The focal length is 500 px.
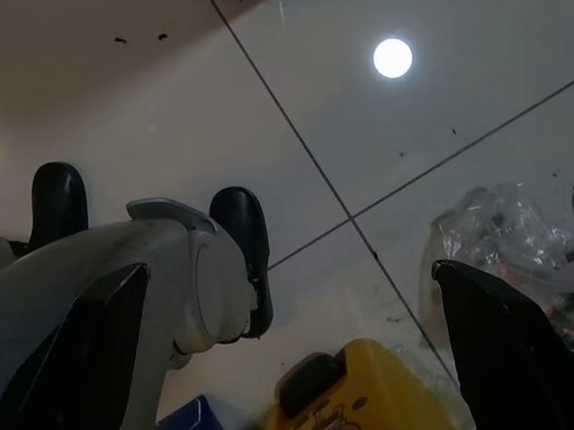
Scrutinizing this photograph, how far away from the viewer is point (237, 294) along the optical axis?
37.9cm

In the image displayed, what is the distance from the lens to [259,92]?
1.980 ft

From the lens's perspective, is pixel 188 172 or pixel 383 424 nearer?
pixel 383 424

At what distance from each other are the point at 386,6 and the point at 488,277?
548mm

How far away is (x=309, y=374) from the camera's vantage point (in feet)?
2.101

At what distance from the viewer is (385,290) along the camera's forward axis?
2.102 feet

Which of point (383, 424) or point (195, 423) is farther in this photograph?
point (195, 423)

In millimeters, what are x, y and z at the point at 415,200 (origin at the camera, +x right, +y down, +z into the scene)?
(154, -19, 620)

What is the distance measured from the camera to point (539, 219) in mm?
593

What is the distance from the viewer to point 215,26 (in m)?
0.587

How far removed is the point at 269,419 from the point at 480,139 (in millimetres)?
440

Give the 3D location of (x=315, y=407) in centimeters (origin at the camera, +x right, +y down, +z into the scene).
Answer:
(3.1, 21.7, 57.9)

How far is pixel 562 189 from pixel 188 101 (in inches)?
17.85

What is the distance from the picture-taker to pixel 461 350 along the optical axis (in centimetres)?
10.7

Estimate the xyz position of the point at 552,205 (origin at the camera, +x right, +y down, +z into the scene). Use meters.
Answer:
(0.303, -0.012, 0.595)

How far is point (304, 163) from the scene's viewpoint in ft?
2.034

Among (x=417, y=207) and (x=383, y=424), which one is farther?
(x=417, y=207)

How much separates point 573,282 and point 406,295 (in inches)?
7.10

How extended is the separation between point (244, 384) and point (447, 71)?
1.540 ft

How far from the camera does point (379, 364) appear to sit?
58.3 cm

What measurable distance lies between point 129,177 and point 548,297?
1.694ft
